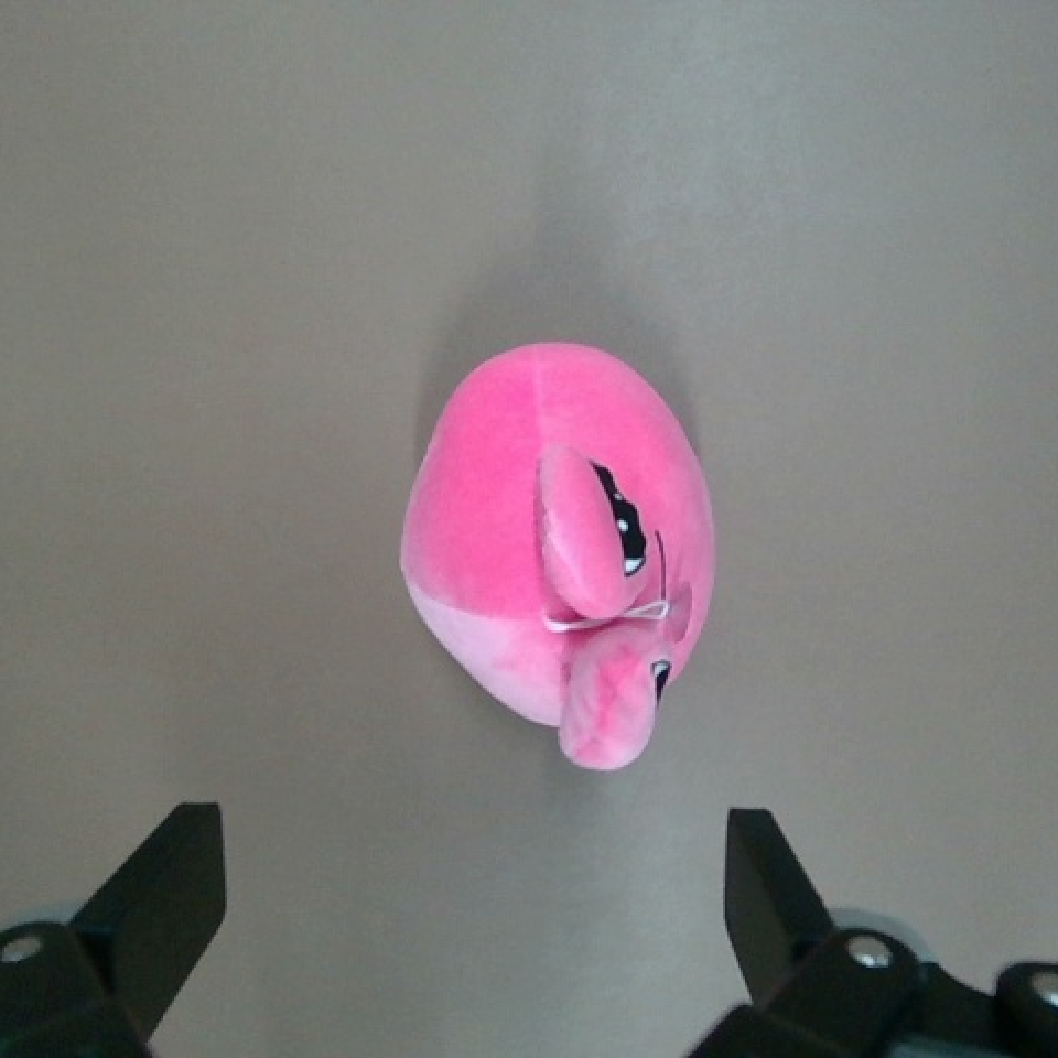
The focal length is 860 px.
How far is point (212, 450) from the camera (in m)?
0.51
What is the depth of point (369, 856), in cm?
54.8
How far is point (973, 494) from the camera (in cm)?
46.9
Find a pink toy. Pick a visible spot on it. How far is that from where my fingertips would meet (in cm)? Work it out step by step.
Where the fingertips would meet: at (477, 861), depth: about 16.4 cm
Pink toy: at (556, 534), depth: about 31.4 cm
Ahead = object depth - fingertip depth = 31.4 - 16.4 = 15.0 cm
Right of the fingertips: about 2.0 cm
Down from the fingertips: about -6.4 cm
Straight-line distance = sqrt(ahead^2 + right^2 + down^2) = sqrt(15.0^2 + 2.0^2 + (-6.4)^2) = 16.4 cm
